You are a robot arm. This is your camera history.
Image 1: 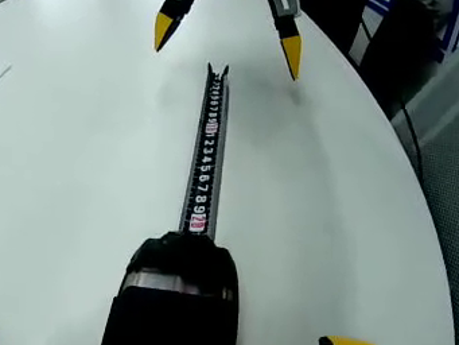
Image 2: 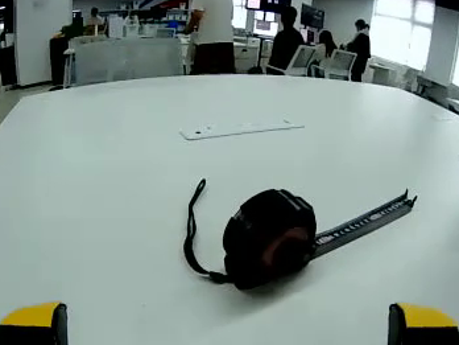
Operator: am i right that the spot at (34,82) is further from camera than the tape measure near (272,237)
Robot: yes
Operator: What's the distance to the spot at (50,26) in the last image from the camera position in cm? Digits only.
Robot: 391.0
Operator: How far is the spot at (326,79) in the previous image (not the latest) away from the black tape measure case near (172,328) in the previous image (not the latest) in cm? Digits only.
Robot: 41.4
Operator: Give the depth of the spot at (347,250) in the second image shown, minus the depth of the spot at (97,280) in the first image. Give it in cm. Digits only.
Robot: 13.8
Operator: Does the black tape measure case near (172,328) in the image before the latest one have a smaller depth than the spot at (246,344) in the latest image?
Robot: yes
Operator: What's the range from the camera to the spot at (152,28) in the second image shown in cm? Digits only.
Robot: 495.2
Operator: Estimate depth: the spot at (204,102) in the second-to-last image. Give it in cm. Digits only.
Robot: 27.9
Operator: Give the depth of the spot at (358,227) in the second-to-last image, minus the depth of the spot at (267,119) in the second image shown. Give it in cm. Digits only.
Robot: -44.1
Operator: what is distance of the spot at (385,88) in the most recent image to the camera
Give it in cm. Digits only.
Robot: 159.9
